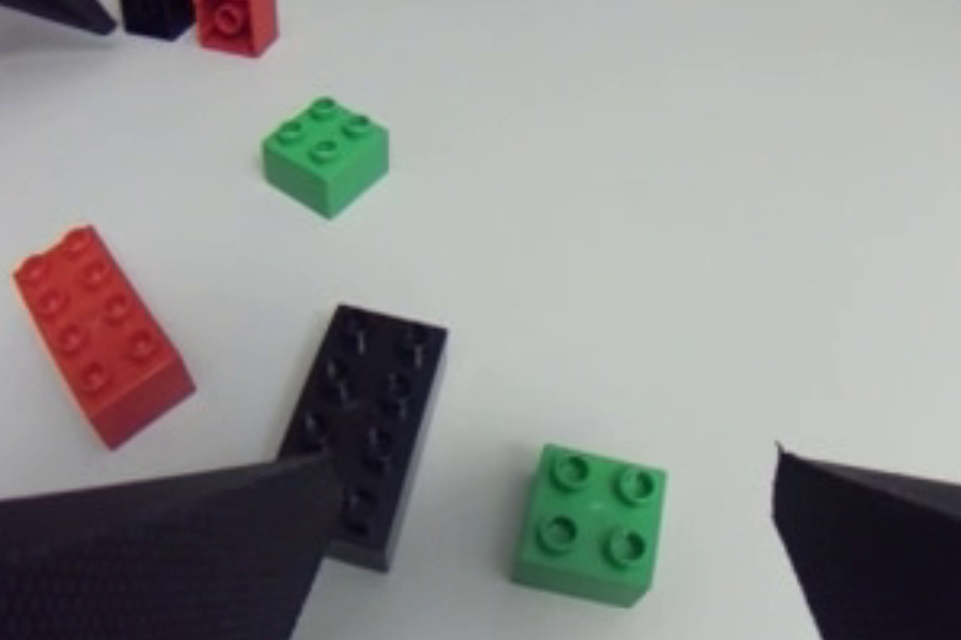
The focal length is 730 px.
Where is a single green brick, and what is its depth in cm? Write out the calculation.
Location: (589, 516)
Edge pixels: (526, 512), (657, 542)
Apparent span = sqrt((657 - 526)**2 + (542 - 512)**2) = 134 px
Real span ~ 3.1 cm
Depth = focal length * real span / apparent span = 730 * 3.1 / 134 = 16.9 cm
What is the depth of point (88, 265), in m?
0.178
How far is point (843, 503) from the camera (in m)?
0.089
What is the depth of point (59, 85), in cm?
25.7
